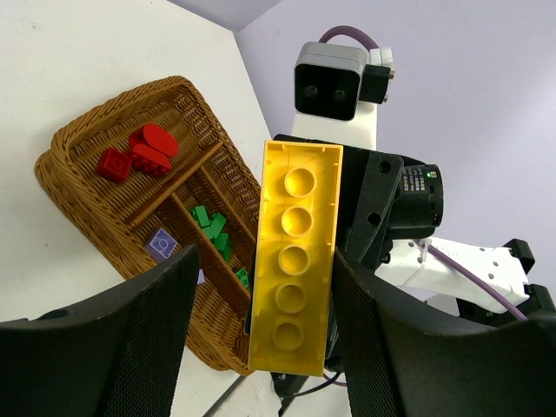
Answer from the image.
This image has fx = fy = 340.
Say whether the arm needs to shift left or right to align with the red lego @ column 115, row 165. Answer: left
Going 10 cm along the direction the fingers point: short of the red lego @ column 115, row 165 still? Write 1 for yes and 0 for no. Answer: 1
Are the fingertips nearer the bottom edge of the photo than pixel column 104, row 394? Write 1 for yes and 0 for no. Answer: 0
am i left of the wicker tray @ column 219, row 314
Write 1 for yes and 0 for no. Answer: 0
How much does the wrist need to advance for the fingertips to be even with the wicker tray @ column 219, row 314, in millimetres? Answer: approx. 127 mm
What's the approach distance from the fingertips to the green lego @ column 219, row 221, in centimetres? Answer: approx. 24.9 cm
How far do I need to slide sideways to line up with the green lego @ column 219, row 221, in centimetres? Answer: 8.9 cm left
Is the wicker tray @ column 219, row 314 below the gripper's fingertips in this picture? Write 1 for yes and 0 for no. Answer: 1
